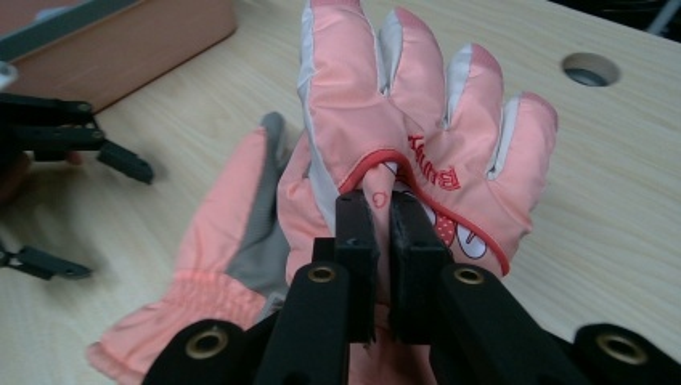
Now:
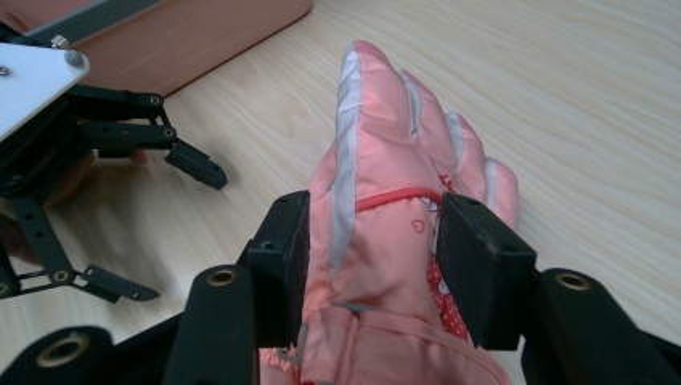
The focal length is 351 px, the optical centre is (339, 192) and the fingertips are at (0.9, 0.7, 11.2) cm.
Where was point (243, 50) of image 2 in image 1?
[174, 66]
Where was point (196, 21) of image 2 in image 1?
[126, 42]
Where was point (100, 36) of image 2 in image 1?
[33, 55]
